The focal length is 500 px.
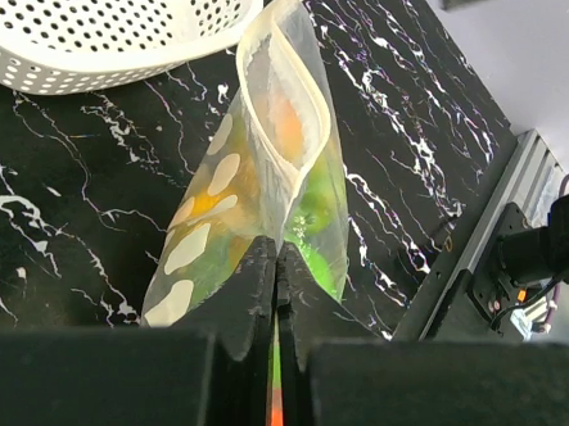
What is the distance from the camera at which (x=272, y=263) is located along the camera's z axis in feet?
0.422

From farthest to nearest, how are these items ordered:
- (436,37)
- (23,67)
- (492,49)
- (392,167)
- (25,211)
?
1. (492,49)
2. (436,37)
3. (392,167)
4. (25,211)
5. (23,67)

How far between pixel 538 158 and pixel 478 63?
18.7 cm

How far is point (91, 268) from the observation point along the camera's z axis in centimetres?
34.7

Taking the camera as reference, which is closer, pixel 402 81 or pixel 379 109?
pixel 379 109

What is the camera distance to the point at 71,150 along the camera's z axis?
14.26 inches

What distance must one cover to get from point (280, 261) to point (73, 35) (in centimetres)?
33.8

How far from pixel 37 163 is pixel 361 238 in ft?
1.007

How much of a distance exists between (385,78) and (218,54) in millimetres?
247

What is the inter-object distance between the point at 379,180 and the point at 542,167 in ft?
1.355

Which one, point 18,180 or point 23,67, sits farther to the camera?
point 18,180

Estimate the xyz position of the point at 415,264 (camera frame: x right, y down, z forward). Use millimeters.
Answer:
(144, 57, 552)

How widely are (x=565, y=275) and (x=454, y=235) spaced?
128 mm

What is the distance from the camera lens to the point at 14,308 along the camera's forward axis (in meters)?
0.312

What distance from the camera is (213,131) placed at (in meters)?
0.444

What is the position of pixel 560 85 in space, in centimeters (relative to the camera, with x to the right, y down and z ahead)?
(44.0, -20.4, 78.1)

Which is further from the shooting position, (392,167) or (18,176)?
(392,167)

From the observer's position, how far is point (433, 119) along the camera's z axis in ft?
2.186

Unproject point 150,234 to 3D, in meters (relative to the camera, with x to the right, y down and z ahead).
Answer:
(-0.101, 0.016, 0.380)

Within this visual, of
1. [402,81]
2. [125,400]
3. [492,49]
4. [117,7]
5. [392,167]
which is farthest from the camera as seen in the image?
[492,49]

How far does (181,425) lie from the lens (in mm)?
34

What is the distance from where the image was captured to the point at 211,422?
41mm

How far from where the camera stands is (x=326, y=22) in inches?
23.32
